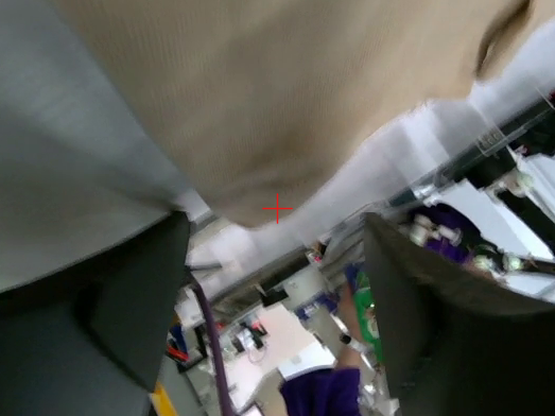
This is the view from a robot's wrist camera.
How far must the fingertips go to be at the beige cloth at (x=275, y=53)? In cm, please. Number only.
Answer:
7.9
